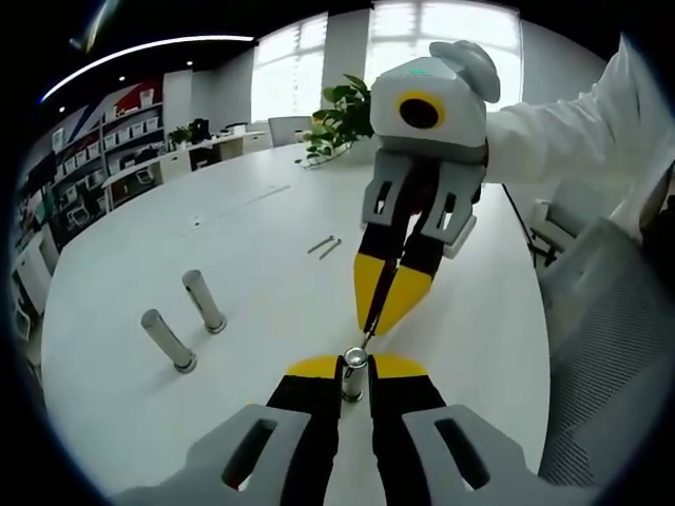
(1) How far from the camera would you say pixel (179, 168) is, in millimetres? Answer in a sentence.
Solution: The camera is separated from pixel (179, 168) by 1890 millimetres.
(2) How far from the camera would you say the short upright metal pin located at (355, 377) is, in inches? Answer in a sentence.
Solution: The short upright metal pin located at (355, 377) sits 4.7 inches from the camera.
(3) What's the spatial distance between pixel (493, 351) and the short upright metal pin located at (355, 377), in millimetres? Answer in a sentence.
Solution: The distance of pixel (493, 351) from the short upright metal pin located at (355, 377) is about 156 millimetres.
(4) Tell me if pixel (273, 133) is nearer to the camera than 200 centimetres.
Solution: Yep.
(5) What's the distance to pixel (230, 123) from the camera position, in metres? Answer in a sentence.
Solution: The camera sees pixel (230, 123) at a depth of 3.576 metres.
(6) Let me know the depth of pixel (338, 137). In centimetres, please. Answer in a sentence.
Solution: Along the camera's viewing axis, pixel (338, 137) is 69.9 centimetres out.
